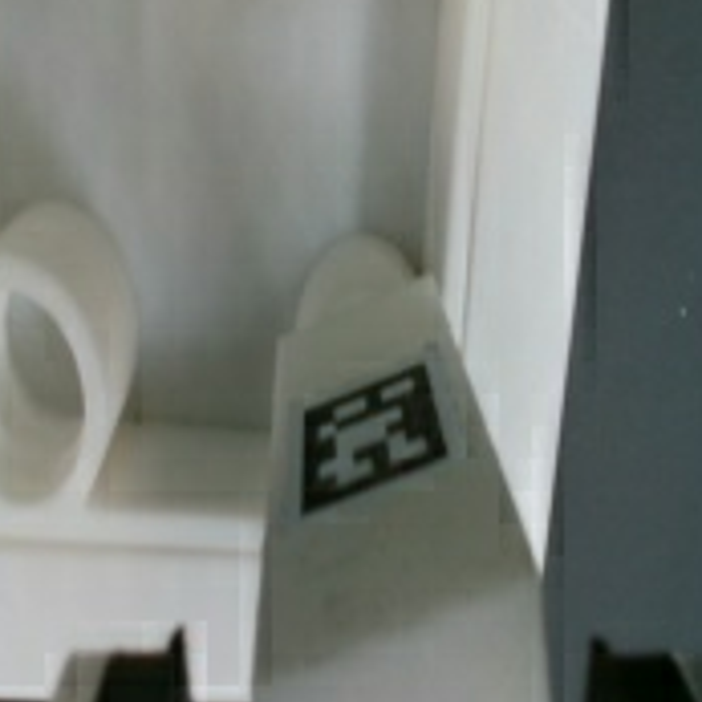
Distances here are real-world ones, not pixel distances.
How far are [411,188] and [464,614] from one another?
8.7 centimetres

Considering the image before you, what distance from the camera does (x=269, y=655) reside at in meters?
0.070

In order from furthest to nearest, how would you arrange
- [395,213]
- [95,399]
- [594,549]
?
[594,549] > [395,213] > [95,399]

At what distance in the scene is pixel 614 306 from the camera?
157 millimetres

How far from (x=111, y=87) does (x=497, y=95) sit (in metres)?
0.081

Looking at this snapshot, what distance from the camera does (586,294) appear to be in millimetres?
155

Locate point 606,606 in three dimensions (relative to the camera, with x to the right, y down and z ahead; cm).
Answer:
(6.8, 3.9, 17.3)

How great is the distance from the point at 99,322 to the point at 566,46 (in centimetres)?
9.4

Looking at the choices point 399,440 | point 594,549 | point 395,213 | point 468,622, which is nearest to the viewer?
point 468,622

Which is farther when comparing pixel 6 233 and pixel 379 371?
pixel 6 233

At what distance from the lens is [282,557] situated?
0.080 metres

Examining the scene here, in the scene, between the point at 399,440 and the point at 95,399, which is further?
the point at 95,399

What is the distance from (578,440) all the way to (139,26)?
11.8cm

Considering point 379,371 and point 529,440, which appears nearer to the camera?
point 379,371

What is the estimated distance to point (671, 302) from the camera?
0.516 feet

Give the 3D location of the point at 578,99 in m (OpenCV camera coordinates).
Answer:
(0.041, -0.026, 0.117)

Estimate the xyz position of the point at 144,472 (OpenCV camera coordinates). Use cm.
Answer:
(-4.5, 1.5, 14.0)

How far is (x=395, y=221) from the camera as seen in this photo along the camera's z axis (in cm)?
14.7

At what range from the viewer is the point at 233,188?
0.472ft

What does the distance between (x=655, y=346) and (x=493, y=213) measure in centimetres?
6.4

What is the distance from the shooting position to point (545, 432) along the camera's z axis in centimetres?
12.9

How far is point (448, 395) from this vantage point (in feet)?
0.309
